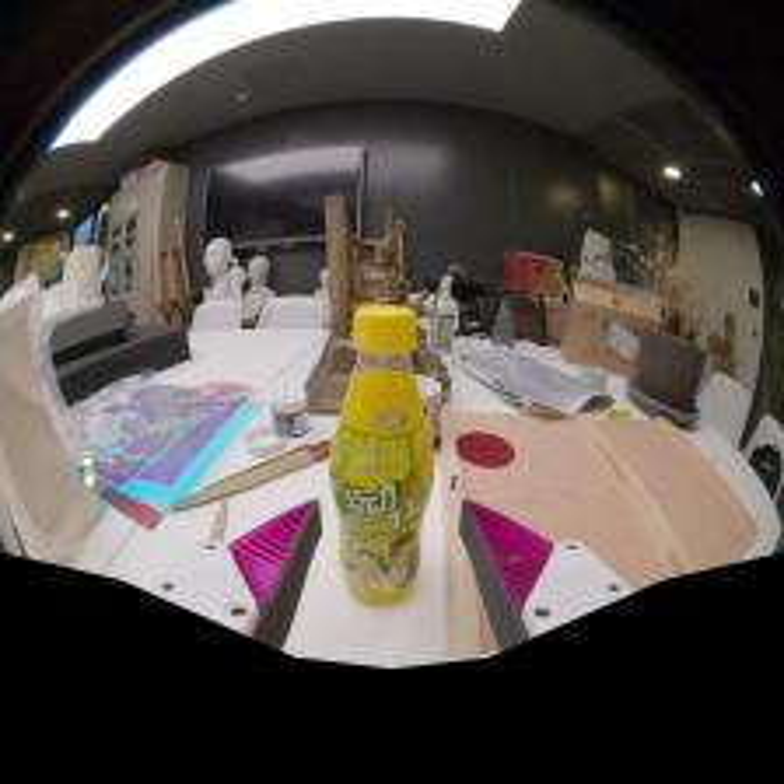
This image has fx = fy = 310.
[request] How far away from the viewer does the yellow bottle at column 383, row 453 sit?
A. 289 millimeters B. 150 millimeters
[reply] B
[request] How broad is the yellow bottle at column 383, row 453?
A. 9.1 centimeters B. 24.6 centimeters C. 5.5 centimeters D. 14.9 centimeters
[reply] C
